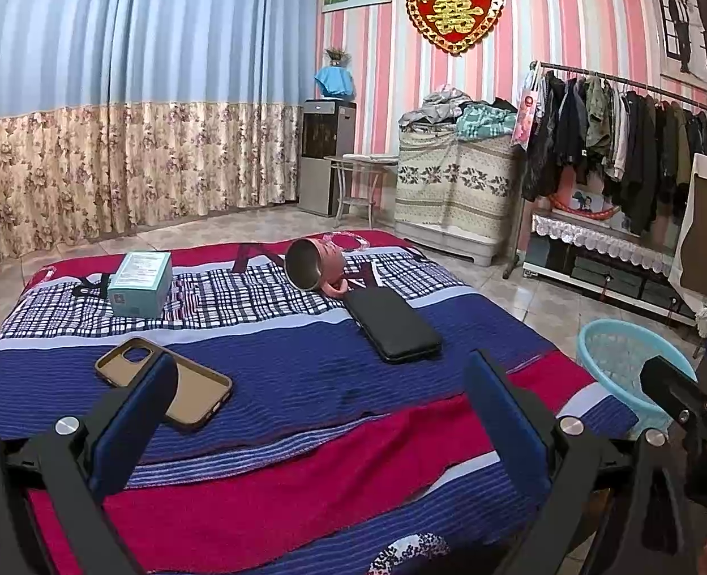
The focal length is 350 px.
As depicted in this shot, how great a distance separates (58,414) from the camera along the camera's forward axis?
22.5 centimetres

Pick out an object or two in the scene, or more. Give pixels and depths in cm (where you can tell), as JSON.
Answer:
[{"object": "pink mug", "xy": [315, 263], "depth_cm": 50.5}, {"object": "tan phone case", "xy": [196, 390], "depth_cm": 30.6}, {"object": "teal box", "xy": [143, 283], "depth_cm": 39.2}, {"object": "water dispenser", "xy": [327, 149]}, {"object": "clothes rack", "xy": [646, 133]}, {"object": "black wallet-like case", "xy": [391, 324], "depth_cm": 43.5}]

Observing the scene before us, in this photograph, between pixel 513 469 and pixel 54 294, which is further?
pixel 54 294

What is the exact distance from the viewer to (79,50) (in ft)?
4.231

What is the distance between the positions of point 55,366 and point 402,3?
10.504 feet

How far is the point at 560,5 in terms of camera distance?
153.4 centimetres

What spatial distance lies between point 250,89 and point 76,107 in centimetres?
143.9

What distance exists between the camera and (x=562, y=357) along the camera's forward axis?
40.7cm

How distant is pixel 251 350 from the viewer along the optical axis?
0.382 meters

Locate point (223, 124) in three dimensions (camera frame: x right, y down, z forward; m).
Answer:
(-1.014, -1.276, 2.414)

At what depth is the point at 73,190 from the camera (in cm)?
165.7

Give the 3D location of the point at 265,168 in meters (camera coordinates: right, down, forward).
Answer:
(-0.761, -1.039, 2.878)

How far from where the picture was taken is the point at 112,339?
13.67 inches

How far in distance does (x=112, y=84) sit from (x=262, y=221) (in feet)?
5.142

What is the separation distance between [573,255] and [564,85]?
1.021 metres

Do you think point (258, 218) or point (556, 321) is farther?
point (258, 218)

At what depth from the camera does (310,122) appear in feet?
9.258

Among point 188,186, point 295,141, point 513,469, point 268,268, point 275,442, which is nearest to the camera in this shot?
point 513,469
